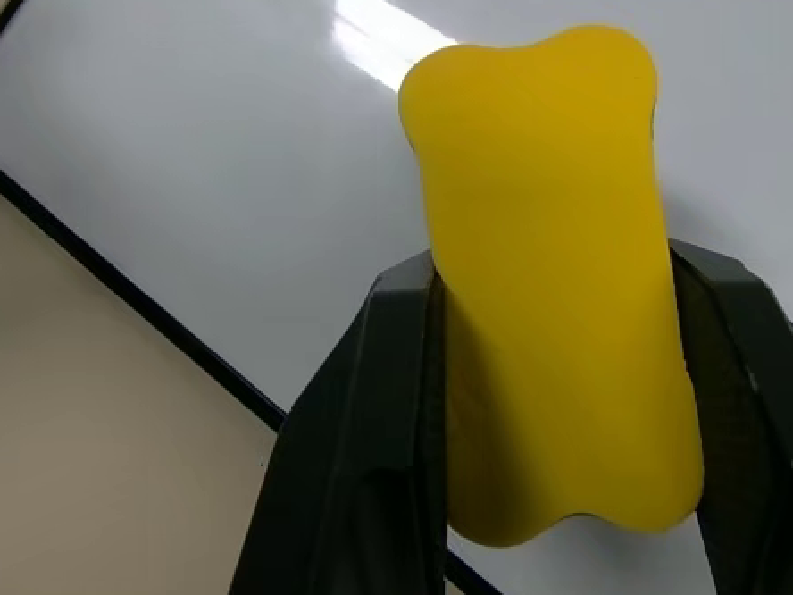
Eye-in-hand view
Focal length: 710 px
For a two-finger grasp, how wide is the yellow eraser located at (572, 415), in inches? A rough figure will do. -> 1 in.
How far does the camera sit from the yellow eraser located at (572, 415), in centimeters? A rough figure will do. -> 8 cm.
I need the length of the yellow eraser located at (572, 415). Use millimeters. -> 59 mm.
